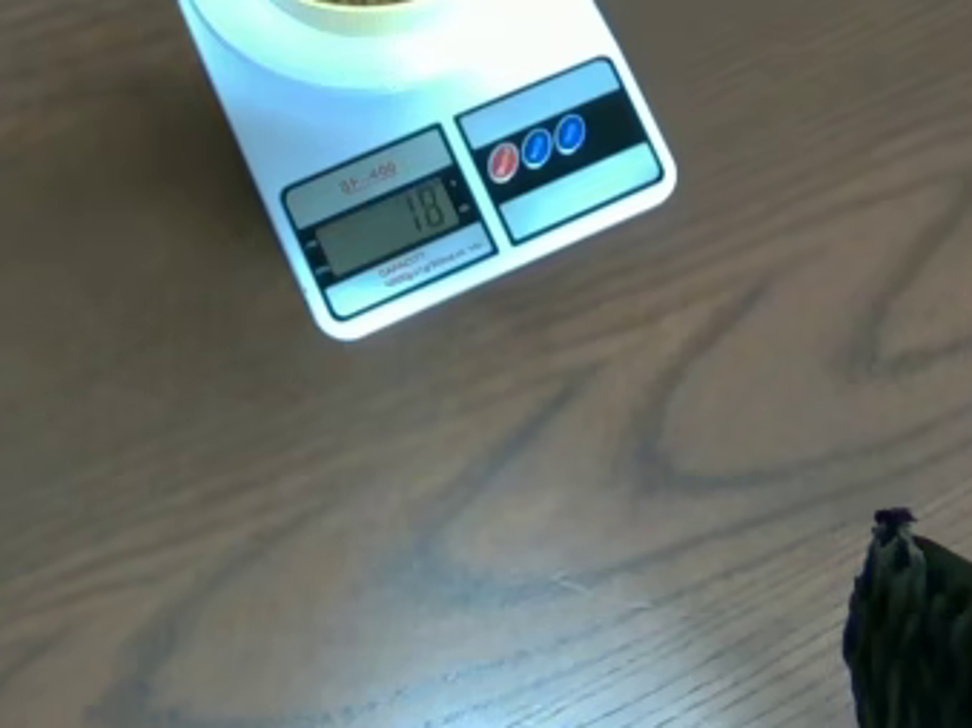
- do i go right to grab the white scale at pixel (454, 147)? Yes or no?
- Yes.
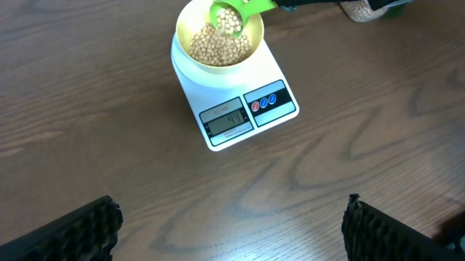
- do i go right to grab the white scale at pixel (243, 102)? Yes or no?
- Yes.
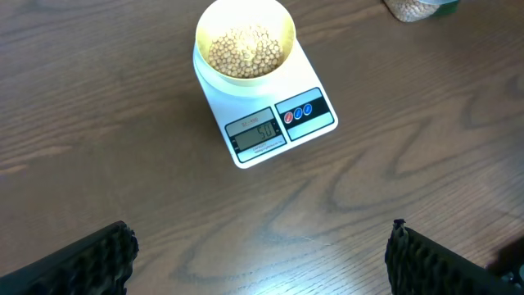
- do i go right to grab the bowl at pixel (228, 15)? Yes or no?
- No.
